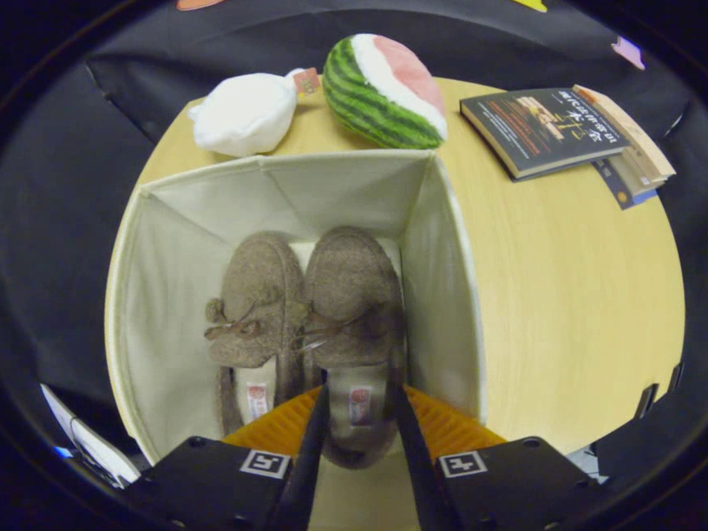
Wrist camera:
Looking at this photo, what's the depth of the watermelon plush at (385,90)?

Close to 0.221 meters.

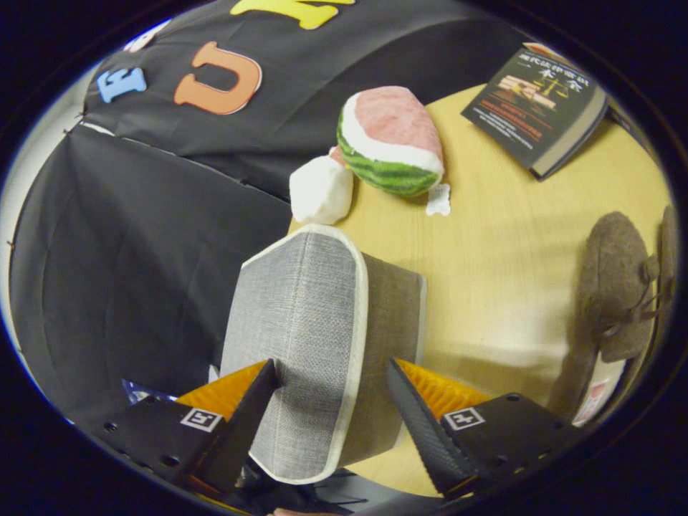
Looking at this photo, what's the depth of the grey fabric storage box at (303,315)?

Close to 0.142 meters.

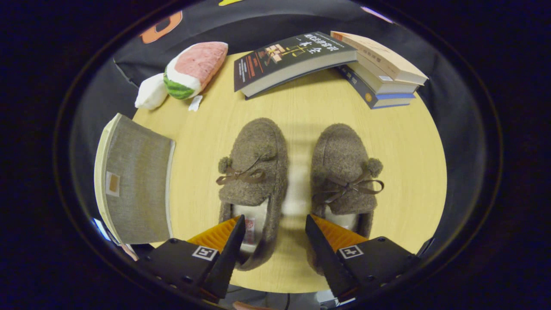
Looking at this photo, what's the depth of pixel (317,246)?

Close to 0.091 meters.

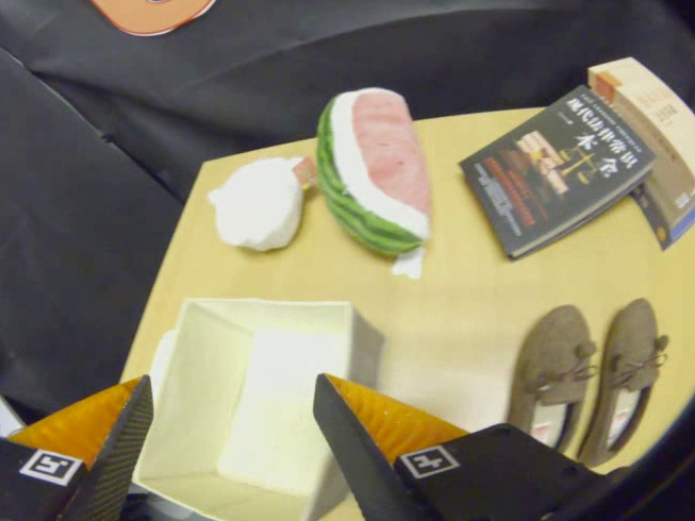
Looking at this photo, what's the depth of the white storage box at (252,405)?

Close to 0.412 meters.

